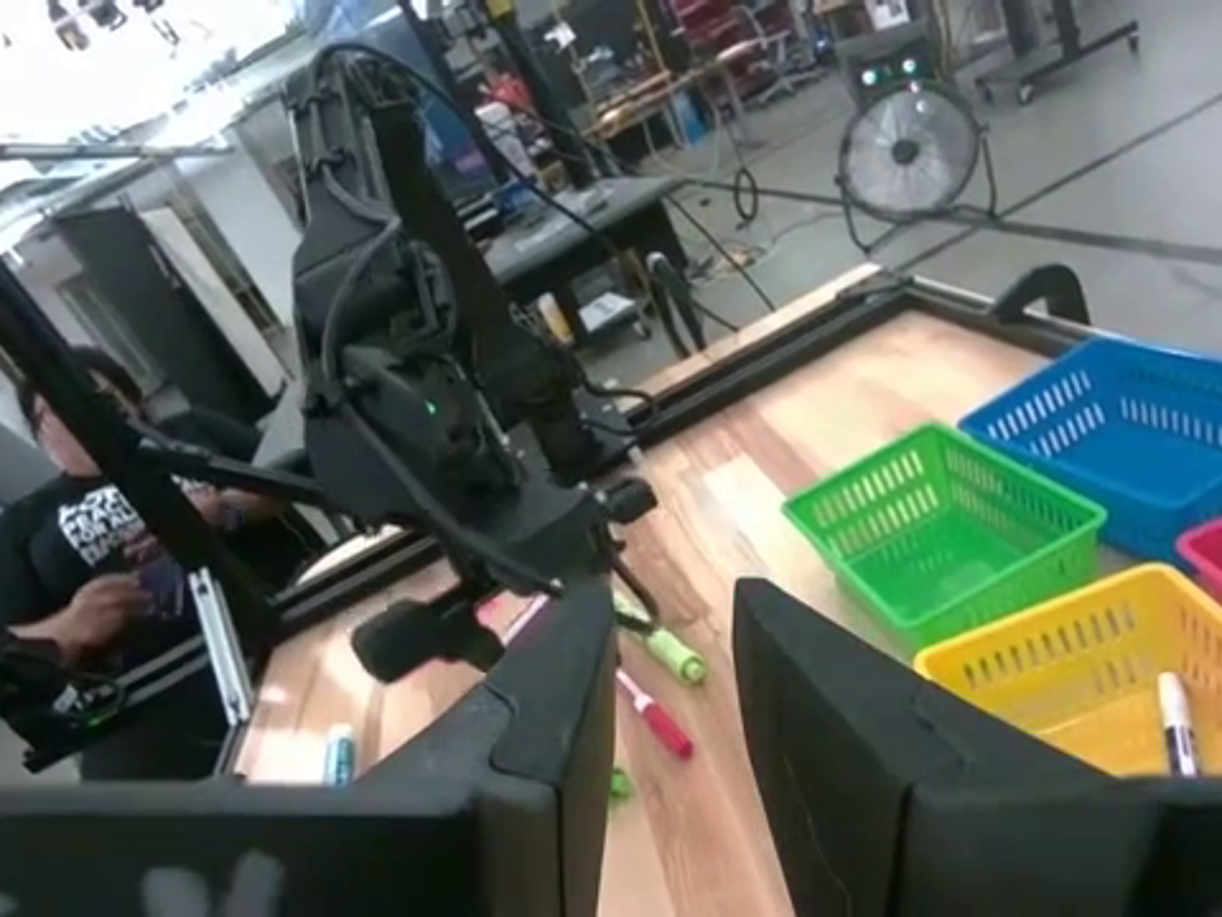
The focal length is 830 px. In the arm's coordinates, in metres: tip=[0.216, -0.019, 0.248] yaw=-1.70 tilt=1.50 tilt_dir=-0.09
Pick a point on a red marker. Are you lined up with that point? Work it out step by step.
Red marker: pixel (650, 709)
Going straight down, the gripper lands: below the picture
Gap right in the picture ≈ -0.089 m
Gap up in the picture ≈ 0.287 m
Picture right, in the arm's axes = (cos(yaw), sin(yaw)) = (cos(-1.70), sin(-1.70)) = (-0.129, -0.992)
Picture up, in the arm's axes = (-sin(yaw), cos(yaw)) = (0.992, -0.129)
Move = gap right · picture right + gap up · picture up = -0.089 · (-0.129, -0.992) + 0.287 · (0.992, -0.129) = (0.296, 0.051) m
Target = tip + move = (0.216, -0.019) + (0.296, 0.051) = (0.512, 0.032) m
Length of the move = √(0.296² + 0.051²) = 0.300 m
Lined up (within 0.02 m)? 0.300 ≥ 0.02, so no
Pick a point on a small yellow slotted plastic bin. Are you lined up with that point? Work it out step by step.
Small yellow slotted plastic bin: pixel (1057, 666)
Going straight down, the gripper lands: below the picture
Gap right in the picture ≈ 0.109 m
Gap up in the picture ≈ 0.200 m
Picture right, in the arm's axes = (cos(yaw), sin(yaw)) = (cos(-1.70), sin(-1.70)) = (-0.129, -0.992)
Picture up, in the arm's axes = (-sin(yaw), cos(yaw)) = (0.992, -0.129)
Move = gap right · picture right + gap up · picture up = 0.109 · (-0.129, -0.992) + 0.200 · (0.992, -0.129) = (0.184, -0.134) m
Target = tip + move = (0.216, -0.019) + (0.184, -0.134) = (0.400, -0.153) m
Length of the move = √(0.184² + (-0.134)²) = 0.228 m
Lined up (within 0.02 m)? 0.228 ≥ 0.02, so no
